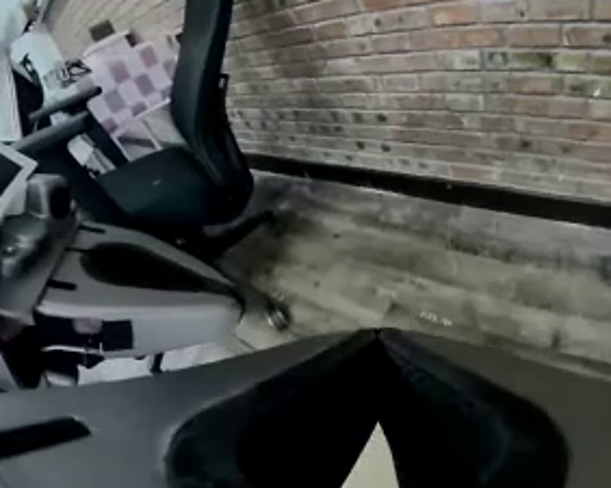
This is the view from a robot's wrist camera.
From where the camera stands, is the spot at pixel (479,178) or the spot at pixel (126,165) closer? Return JSON. -> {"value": "spot at pixel (479,178)"}
How much more distant than the spot at pixel (542,278) is the spot at pixel (505,241)? Report lengths in cm. Return JSON. -> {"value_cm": 11.3}
Give the depth of the spot at pixel (414,176) relative to the camera. Report lengths in cm. Return JSON. -> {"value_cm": 103.1}
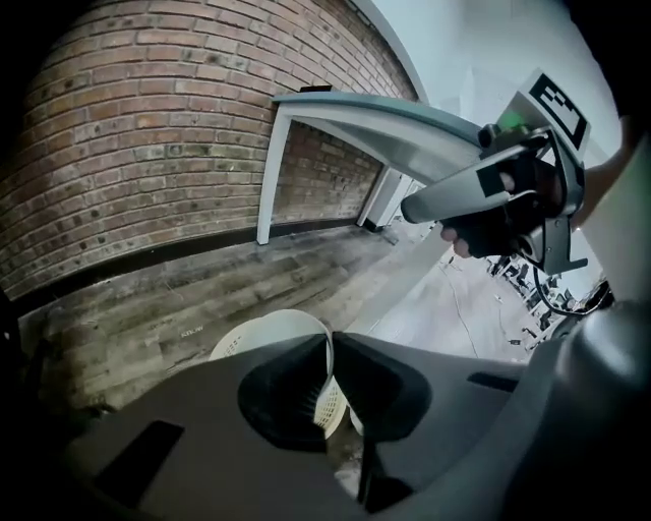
From where the camera stands, is the spot at pixel (442,141) or the spot at pixel (316,134) closer? Return JSON. -> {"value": "spot at pixel (442,141)"}
How much more distant than the spot at pixel (237,296) is the spot at pixel (212,240)? Report lengths in cm. Return JSON. -> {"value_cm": 9.0}
Give the depth of the spot at pixel (268,266) relative to the camera. Report lengths in cm. Return JSON. -> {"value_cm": 77.5}
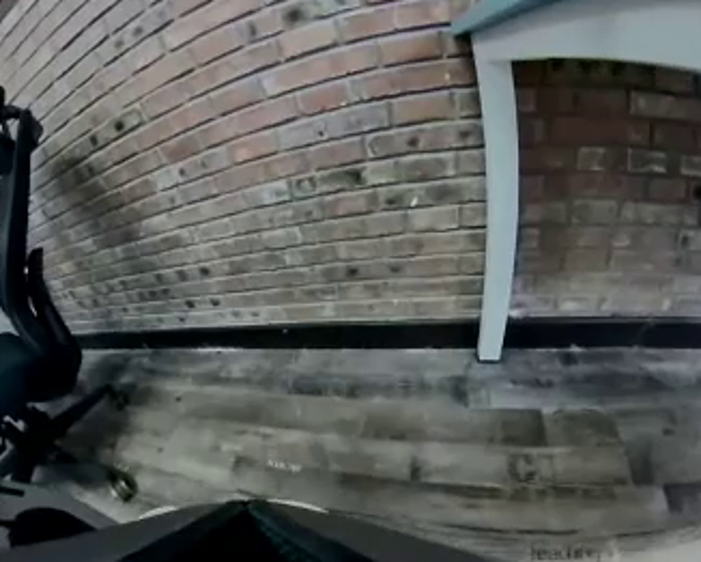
From where the camera stands, is the spot at pixel (502,130) or the spot at pixel (317,153) closer? Return JSON. -> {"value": "spot at pixel (502,130)"}
Give the depth of the spot at pixel (364,147) relative to the camera. Report lengths in cm. Return JSON. -> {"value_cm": 70.0}
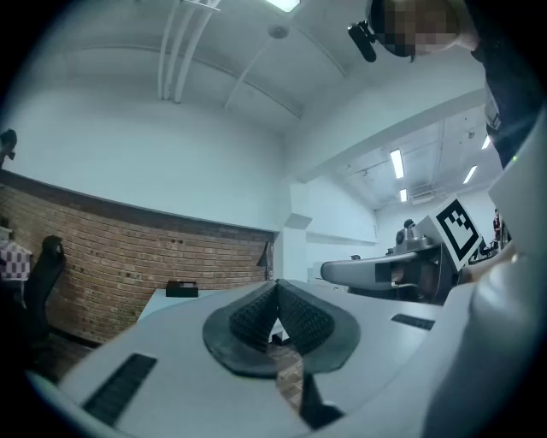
From where the camera stands, is the spot at pixel (280,142) or the spot at pixel (239,137) closer? Return JSON. -> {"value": "spot at pixel (239,137)"}
Give the depth of the spot at pixel (389,166) relative to the camera. Report lengths in cm. Return JSON. -> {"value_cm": 254.6}
